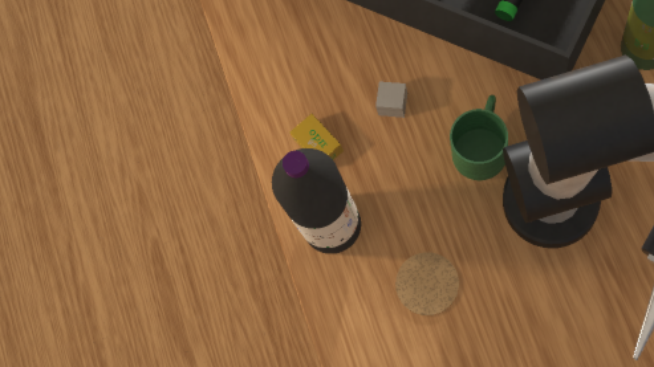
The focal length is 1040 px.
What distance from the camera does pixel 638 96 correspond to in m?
1.010

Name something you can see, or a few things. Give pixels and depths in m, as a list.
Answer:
- coaster (427, 284): 1.503 m
- bottle (316, 200): 1.308 m

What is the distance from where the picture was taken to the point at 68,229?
2.547m

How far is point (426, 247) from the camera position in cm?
152.3

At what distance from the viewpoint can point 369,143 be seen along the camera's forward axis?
1.581 m

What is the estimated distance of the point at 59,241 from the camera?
2541 millimetres

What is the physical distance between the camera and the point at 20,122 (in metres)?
2.648

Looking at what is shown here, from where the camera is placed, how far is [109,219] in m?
2.538

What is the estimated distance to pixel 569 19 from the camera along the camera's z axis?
62.46 inches
